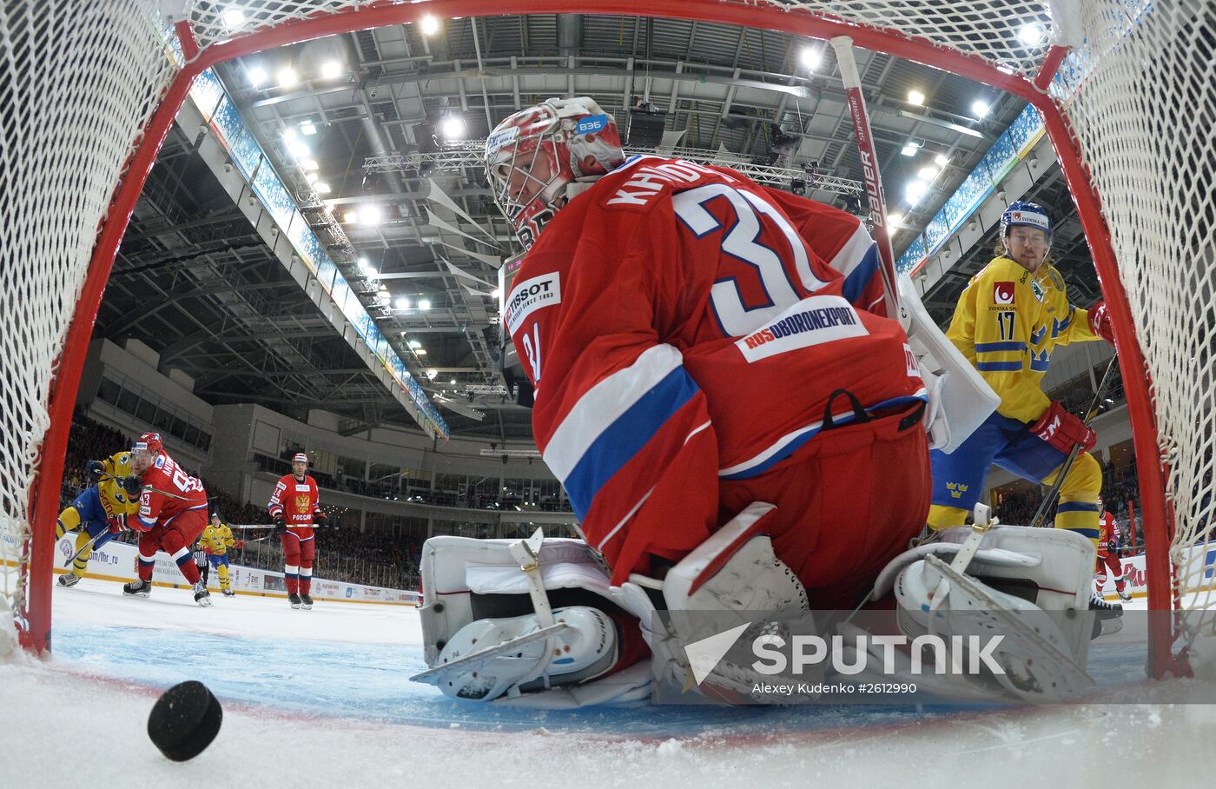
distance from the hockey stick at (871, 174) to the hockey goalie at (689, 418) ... 3.2 feet
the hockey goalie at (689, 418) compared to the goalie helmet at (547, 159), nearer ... the hockey goalie
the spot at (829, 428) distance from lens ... 4.8 feet
